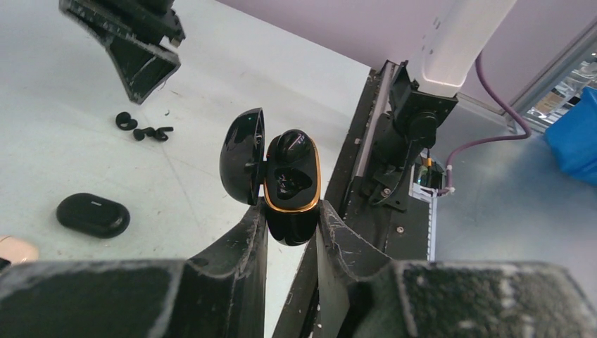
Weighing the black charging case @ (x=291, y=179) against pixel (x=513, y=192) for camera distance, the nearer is the black charging case @ (x=291, y=179).
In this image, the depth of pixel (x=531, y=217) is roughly 49.1 centimeters.
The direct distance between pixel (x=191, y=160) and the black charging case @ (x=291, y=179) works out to 30.2 centimeters.
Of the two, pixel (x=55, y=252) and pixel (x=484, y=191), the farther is pixel (x=484, y=191).
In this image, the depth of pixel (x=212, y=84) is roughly 49.2 centimeters.
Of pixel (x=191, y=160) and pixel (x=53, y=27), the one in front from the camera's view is pixel (x=191, y=160).
